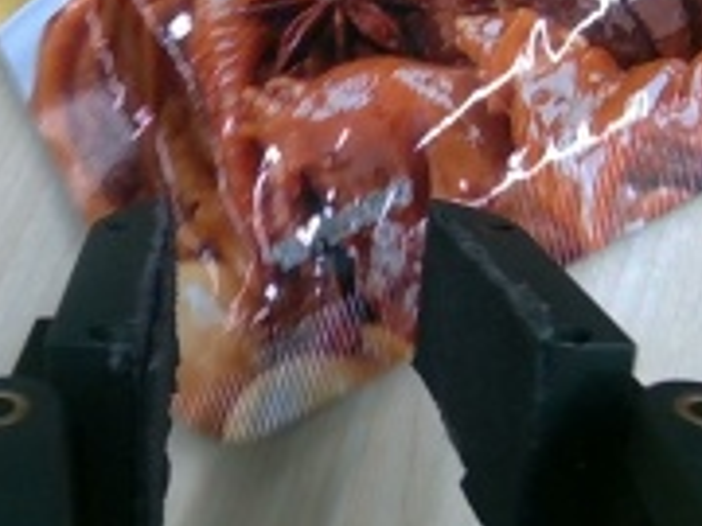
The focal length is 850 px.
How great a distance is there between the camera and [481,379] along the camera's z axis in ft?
0.283

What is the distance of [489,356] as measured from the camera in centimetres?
8.4

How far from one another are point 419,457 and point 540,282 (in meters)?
0.061

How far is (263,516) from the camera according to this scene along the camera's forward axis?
132mm

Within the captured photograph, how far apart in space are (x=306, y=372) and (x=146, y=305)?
0.055m

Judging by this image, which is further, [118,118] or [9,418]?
[118,118]

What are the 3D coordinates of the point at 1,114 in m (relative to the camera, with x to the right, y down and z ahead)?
(-0.062, -0.026, 0.143)

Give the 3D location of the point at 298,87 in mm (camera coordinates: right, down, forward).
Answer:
(-9, -29, 138)

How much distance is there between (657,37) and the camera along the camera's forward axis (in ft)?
0.491

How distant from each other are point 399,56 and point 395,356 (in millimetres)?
49

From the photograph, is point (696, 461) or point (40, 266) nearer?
point (696, 461)

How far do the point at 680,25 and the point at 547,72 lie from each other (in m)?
0.025

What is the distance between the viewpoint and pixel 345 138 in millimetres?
137

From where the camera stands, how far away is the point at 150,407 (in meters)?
0.078

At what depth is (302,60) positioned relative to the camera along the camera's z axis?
0.455 feet

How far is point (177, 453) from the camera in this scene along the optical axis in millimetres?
133

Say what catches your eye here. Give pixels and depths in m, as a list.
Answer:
- spice-mix pouch (489,1): 0.146 m
